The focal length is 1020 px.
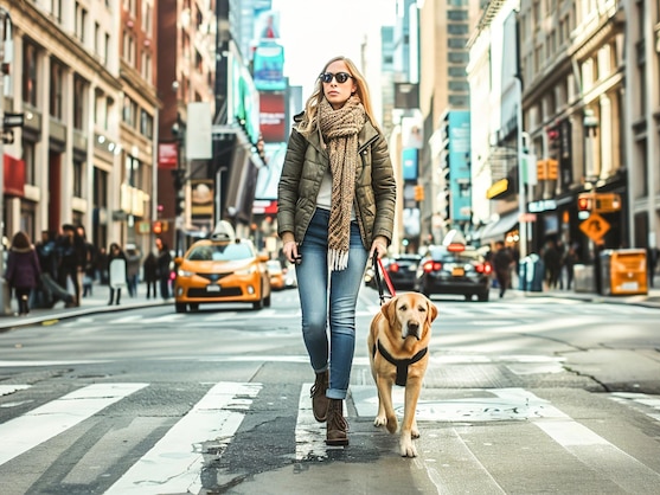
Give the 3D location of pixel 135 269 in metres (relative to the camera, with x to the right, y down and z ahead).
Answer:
(-6.64, 0.75, 34.90)

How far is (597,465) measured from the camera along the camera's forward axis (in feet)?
16.7

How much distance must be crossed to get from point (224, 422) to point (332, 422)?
3.74ft

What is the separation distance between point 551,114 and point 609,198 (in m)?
26.3

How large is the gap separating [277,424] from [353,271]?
1.27m

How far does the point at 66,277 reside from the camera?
24987mm

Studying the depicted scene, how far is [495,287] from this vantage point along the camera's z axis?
48.2 meters

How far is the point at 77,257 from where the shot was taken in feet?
80.5

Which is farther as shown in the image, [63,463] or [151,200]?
[151,200]

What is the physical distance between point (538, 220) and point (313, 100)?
213ft

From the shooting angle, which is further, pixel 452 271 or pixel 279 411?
pixel 452 271

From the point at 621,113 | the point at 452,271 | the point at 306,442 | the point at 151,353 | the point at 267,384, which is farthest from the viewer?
the point at 621,113

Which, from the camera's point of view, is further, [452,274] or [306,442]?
[452,274]

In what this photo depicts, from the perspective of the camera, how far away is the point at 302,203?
19.0 feet

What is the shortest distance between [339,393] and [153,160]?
2486 inches

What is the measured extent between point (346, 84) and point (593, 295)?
94.1 feet

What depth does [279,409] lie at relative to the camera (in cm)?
714

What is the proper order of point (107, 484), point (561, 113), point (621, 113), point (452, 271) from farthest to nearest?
1. point (561, 113)
2. point (621, 113)
3. point (452, 271)
4. point (107, 484)

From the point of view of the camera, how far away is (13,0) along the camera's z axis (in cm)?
3670

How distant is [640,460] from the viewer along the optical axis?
17.3 ft

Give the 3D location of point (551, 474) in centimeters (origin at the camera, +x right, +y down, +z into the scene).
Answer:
(107, 109, 488)

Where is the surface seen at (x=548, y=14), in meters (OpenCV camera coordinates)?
(14.29, -15.27, 66.58)

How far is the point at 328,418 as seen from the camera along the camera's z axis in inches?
222
